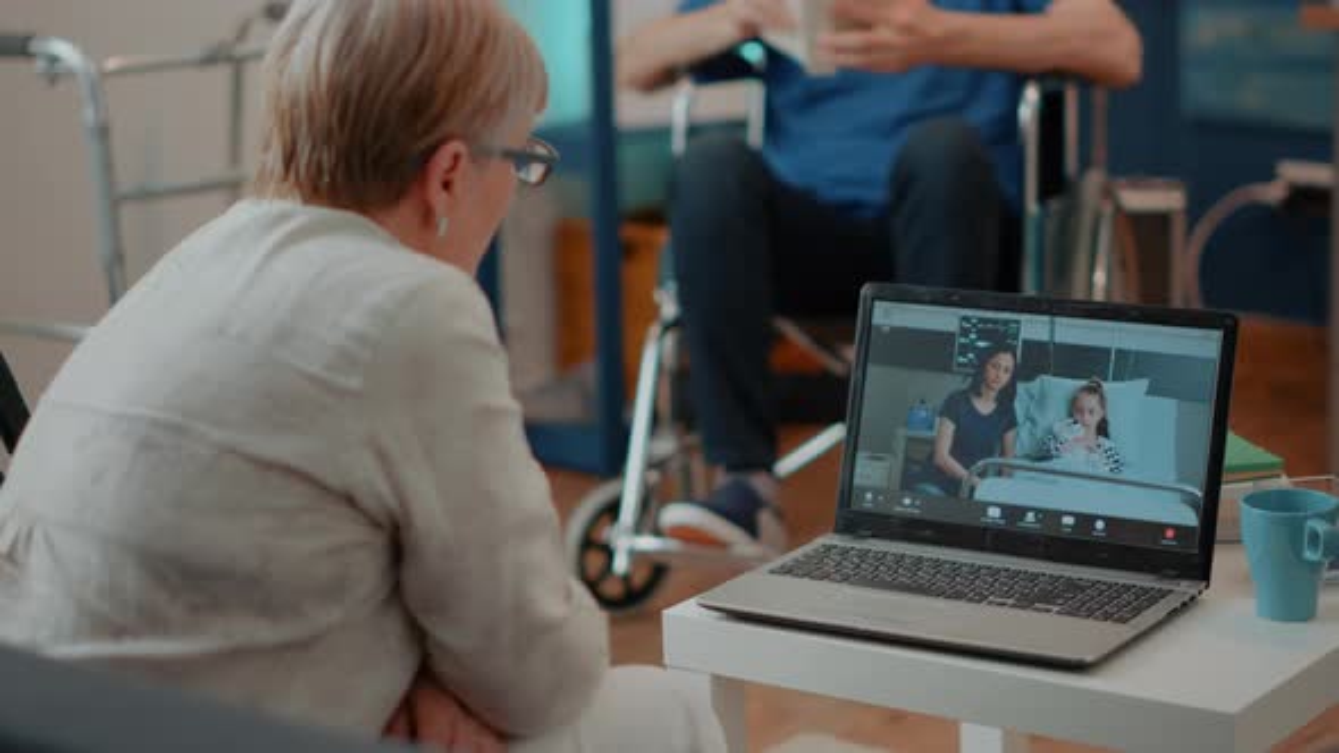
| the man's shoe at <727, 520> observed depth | 16.2 feet. |
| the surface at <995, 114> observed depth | 17.0 feet. |
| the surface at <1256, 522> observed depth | 10.9 feet. |
